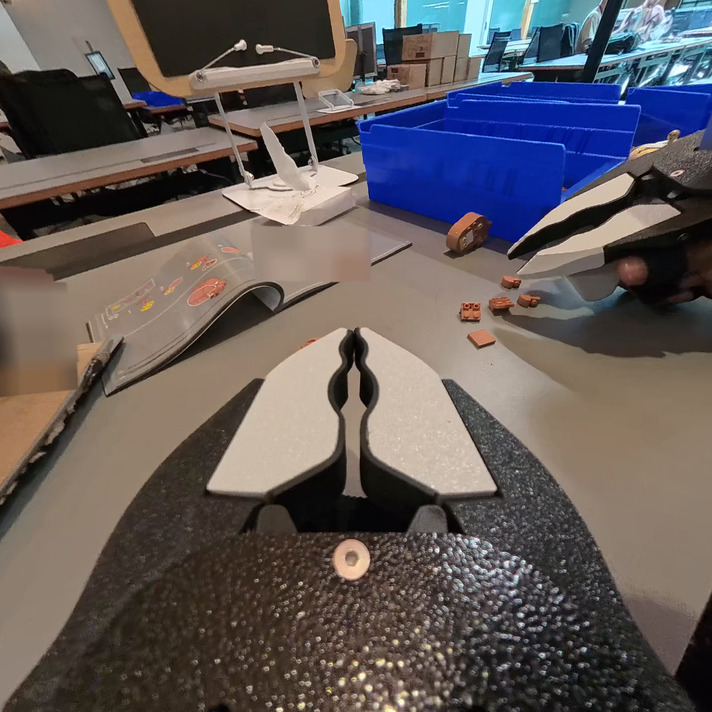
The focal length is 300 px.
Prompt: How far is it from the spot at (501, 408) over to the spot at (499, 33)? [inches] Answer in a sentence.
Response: The segment joining the spot at (501, 408) and the spot at (499, 33) has a length of 259.0 in.

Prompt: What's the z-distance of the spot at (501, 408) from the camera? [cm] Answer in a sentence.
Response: The camera sees the spot at (501, 408) at a depth of 20.2 cm.

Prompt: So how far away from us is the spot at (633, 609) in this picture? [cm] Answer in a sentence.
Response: The spot at (633, 609) has a depth from the camera of 12.8 cm.

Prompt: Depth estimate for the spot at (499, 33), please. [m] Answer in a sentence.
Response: In this image, the depth of the spot at (499, 33) is roughly 4.334 m.

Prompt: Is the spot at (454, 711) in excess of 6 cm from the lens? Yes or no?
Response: no

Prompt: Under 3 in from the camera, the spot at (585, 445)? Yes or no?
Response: no

